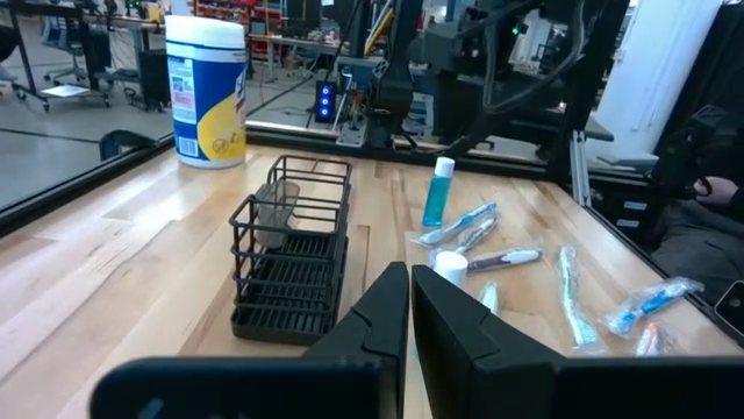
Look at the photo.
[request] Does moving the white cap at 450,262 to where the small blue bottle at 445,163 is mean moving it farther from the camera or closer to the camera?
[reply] Farther.
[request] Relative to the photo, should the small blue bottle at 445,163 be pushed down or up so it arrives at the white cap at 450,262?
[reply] Down.
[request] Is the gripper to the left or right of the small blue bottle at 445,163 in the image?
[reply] Left.
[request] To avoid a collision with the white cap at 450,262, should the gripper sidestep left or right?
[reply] Left.
